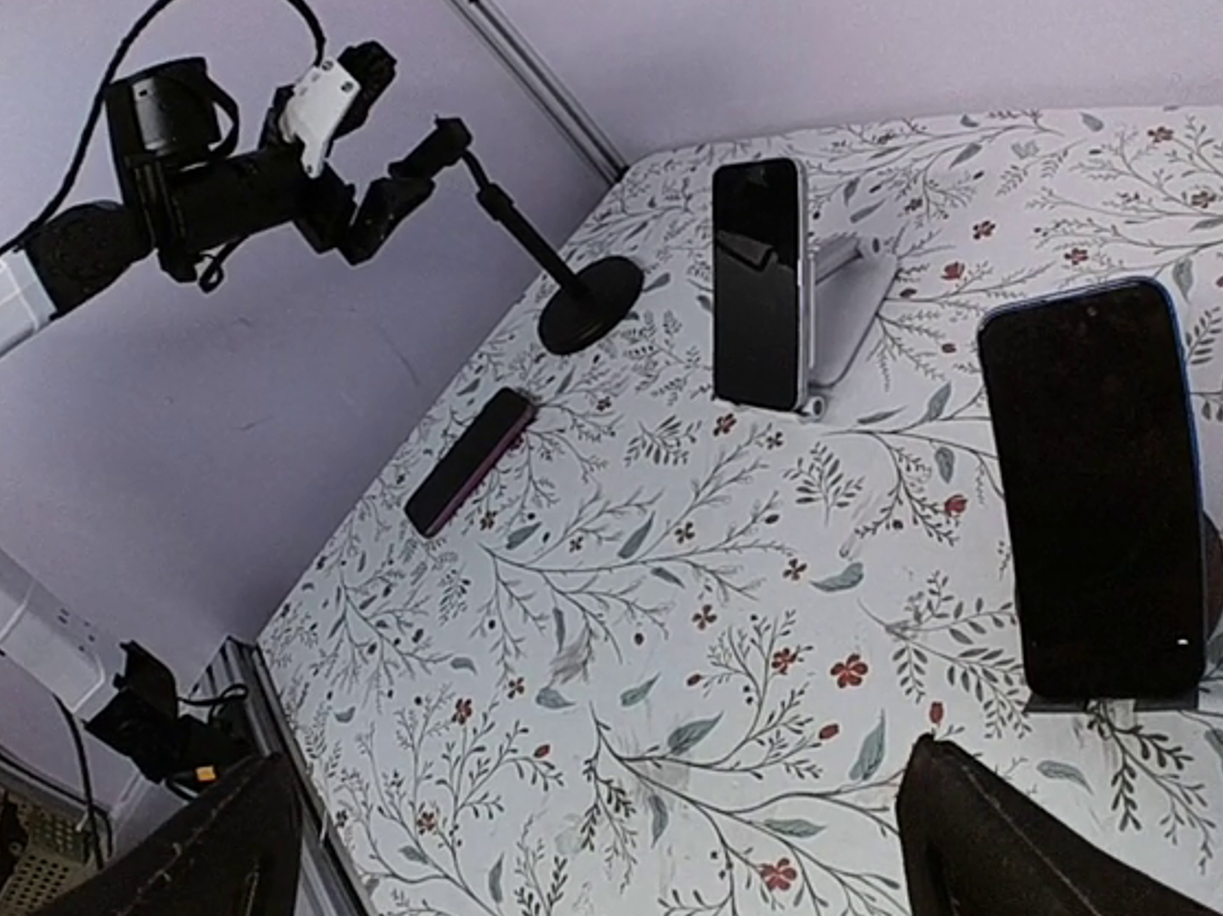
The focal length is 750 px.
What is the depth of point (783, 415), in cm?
44.0
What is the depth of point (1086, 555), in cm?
21.1
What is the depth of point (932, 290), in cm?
42.2
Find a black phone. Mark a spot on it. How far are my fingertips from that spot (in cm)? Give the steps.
Where the fingertips would meet: pixel (599, 801), depth ≈ 9.3 cm
Black phone: pixel (757, 198), depth ≈ 41.0 cm
Ahead = object depth - fingertip depth = 41.0 - 9.3 = 31.7 cm
Right of the fingertips ≈ 9.5 cm
Down from the fingertips ≈ -18.0 cm
Total distance = √(ahead² + right² + down²) = √(31.7² + 9.5² + (-18.0)²) = 37.7 cm
